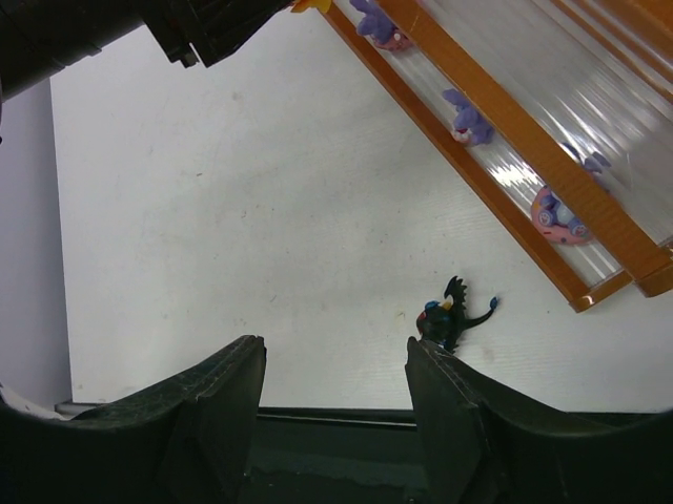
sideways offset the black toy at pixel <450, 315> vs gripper 11.9cm to the right.
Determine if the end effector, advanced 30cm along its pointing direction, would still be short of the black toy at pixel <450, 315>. No.
